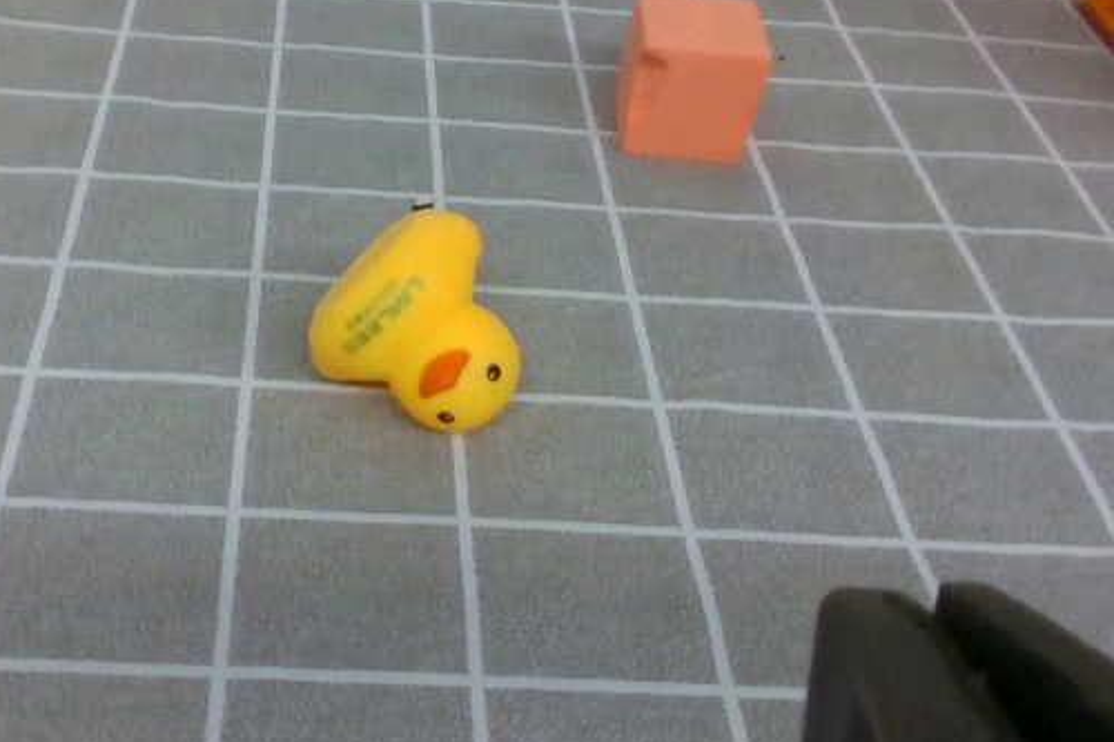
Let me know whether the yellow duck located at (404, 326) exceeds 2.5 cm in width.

yes

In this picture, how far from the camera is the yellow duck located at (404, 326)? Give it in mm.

The yellow duck located at (404, 326) sits about 299 mm away.

